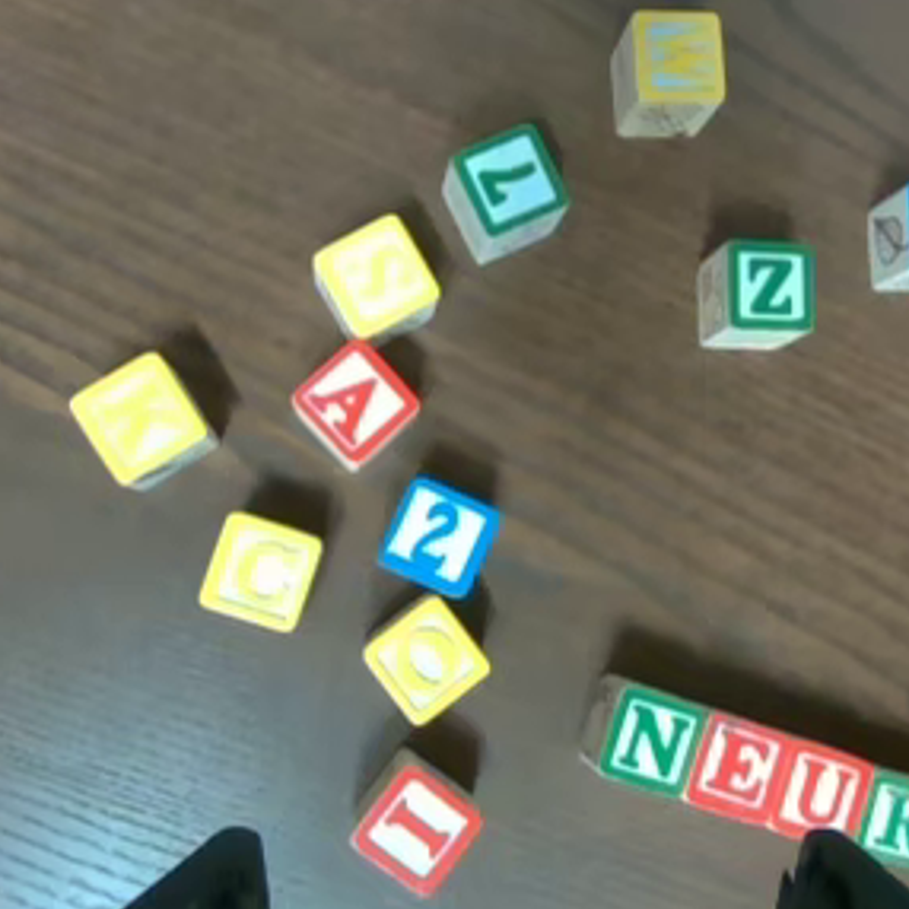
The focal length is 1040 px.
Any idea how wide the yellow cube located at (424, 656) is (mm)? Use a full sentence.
The real width of the yellow cube located at (424, 656) is roughly 29 millimeters.
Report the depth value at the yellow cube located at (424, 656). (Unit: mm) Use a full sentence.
The distance from the camera to the yellow cube located at (424, 656) is 318 millimeters.
